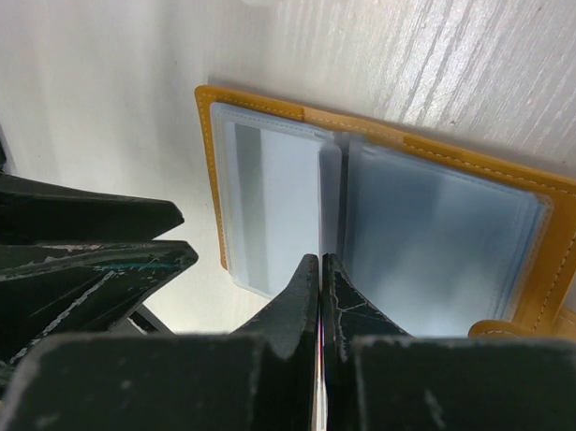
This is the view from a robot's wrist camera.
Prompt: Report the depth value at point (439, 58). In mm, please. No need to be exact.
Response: From where the picture was taken, point (439, 58) is about 115 mm away.

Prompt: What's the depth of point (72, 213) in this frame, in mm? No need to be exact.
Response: The range from the camera to point (72, 213) is 191 mm.

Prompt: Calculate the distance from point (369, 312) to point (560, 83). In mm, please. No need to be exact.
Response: In the real scene, point (369, 312) and point (560, 83) are separated by 76 mm, point to point.

